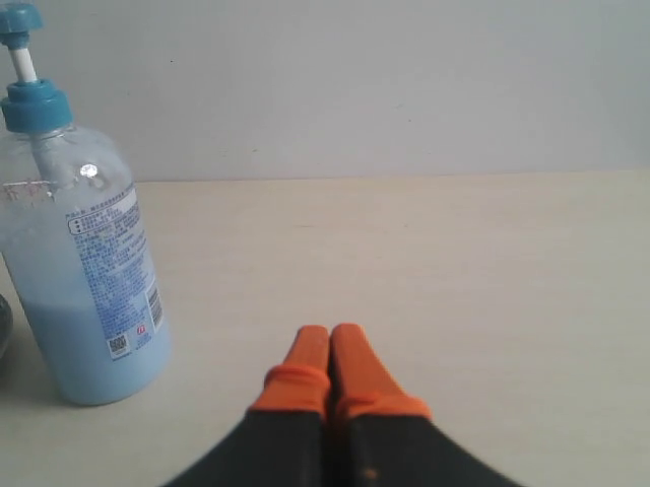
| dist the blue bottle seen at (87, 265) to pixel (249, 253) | 9.0 inches. |
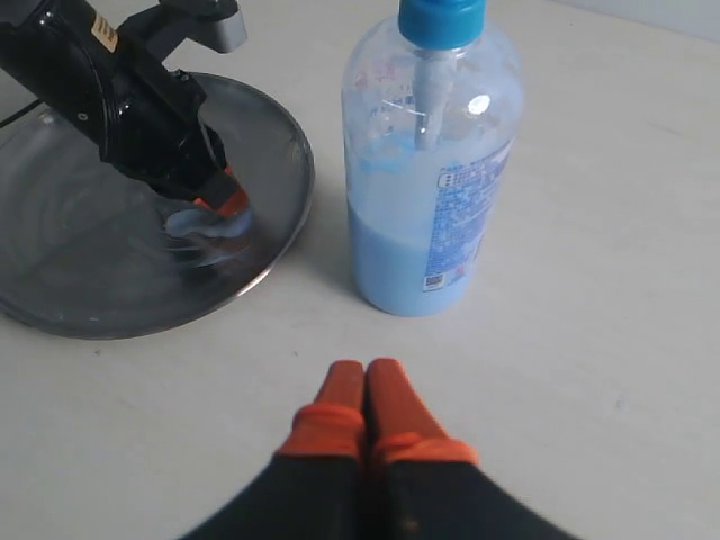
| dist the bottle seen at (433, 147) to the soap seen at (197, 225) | 8.8 inches. |
